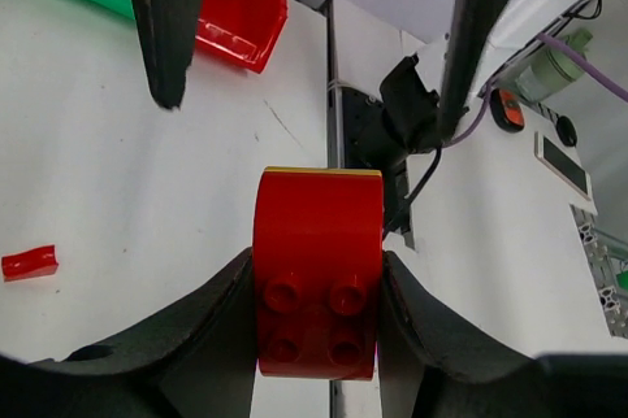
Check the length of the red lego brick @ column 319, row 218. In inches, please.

2 inches

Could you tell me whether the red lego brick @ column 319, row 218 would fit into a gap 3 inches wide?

yes

